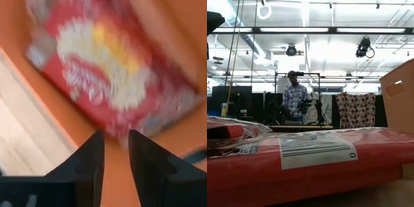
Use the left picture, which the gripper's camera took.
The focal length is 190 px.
range to the red bag at <107, 75> (cm) = 21.9
the surface at <195, 48>–the red bag at <107, 75> distance (cm) = 10.6
depth to the surface at <96, 183> (cm) = 7.1
depth of the surface at <31, 73> (cm) = 21.5
distance camera to the surface at <52, 122> (cm) = 29.6
